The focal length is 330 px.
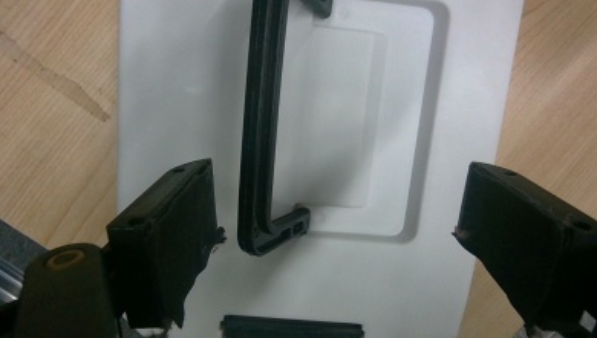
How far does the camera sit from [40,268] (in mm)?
64

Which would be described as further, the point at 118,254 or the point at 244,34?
the point at 244,34

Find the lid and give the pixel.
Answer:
[175, 78]

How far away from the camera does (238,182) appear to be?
0.517 feet

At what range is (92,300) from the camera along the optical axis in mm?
56

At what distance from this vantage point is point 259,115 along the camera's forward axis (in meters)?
0.110

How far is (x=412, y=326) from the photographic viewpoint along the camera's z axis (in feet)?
0.552

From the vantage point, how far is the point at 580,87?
0.576 feet

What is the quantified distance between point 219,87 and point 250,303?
10.7cm

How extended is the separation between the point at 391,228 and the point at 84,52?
0.586 ft

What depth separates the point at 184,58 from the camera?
0.491 feet

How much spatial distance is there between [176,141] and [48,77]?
0.082 metres

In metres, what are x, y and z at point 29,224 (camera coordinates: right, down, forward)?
(-0.149, 0.031, 0.186)

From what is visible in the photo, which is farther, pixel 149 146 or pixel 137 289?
pixel 149 146

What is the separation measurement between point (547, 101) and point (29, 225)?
29.3cm

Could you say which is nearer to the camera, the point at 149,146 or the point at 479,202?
the point at 479,202

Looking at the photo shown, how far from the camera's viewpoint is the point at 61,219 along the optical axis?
18.5 centimetres

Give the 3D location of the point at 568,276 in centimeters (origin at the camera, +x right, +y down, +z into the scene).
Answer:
(5.4, 2.2, 6.5)
